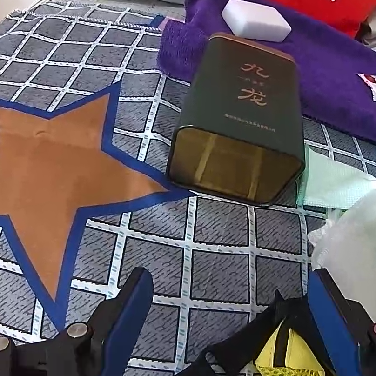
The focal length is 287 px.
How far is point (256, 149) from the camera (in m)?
0.16
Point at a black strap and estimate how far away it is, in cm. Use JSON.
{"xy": [234, 351], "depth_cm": 15.2}
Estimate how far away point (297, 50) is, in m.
0.35
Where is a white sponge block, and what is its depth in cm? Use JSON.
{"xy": [256, 21], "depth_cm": 29.8}
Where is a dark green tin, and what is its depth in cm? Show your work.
Pixel: (244, 127)
Opposite edges: (182, 103), (304, 139)
Size in the image = sqrt((304 - 182)^2 + (139 - 103)^2) = 127 px
True size ≈ 7.7 cm
Depth = focal length * true size / size in the image = 287 * 7.7 / 127 = 17.4 cm
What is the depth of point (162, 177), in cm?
19.8
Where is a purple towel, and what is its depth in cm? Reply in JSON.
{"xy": [333, 76], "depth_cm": 34.5}
